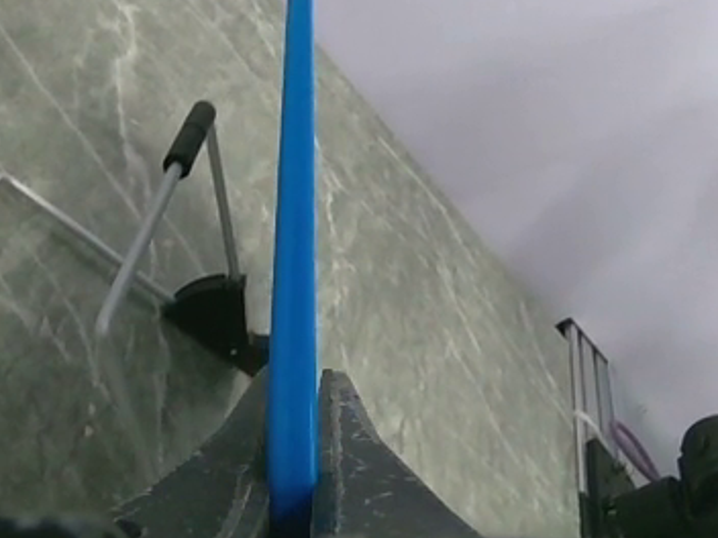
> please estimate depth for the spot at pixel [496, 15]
75.8 centimeters, roughly.
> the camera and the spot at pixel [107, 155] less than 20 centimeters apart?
No.
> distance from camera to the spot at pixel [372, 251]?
Maybe 60.8 centimeters.
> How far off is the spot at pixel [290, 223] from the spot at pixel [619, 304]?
Estimated: 80.8 centimeters.
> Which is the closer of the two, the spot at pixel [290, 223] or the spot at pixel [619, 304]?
The spot at pixel [290, 223], by the look of it.
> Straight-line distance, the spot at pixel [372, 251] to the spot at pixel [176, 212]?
Looks like 20.0 centimeters.
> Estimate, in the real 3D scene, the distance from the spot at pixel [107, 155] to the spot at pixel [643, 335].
Close to 66.0 centimeters.
